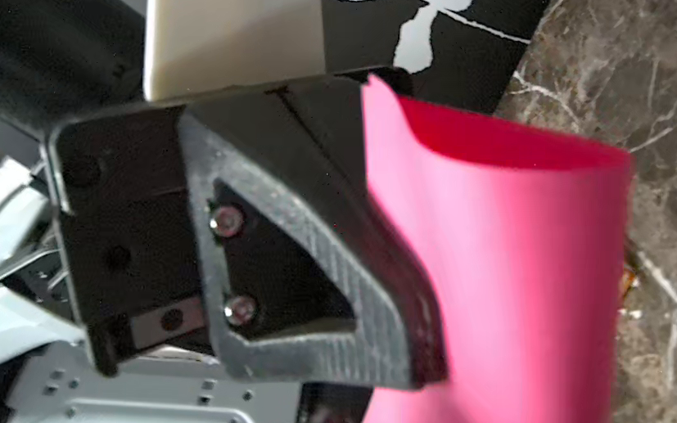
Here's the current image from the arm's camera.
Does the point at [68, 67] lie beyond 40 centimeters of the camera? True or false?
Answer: False.
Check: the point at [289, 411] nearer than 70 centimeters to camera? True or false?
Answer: True.
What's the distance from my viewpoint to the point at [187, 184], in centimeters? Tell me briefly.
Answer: 14.7 centimeters.
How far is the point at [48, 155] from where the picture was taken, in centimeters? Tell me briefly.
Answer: About 14.2 centimeters from the camera.
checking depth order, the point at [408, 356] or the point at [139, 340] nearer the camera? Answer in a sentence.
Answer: Pretty sure it's the point at [408, 356].
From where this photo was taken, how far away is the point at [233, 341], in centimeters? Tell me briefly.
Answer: Looks like 13.9 centimeters.
